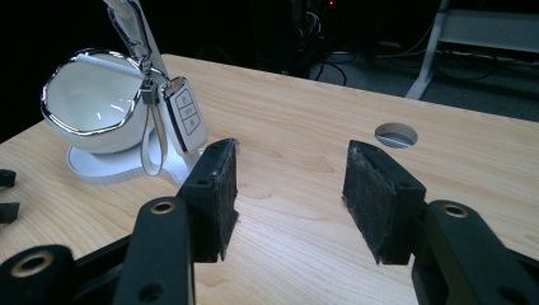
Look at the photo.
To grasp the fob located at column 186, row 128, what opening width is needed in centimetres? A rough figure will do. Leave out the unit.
3
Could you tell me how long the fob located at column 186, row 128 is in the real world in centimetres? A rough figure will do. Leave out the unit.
6
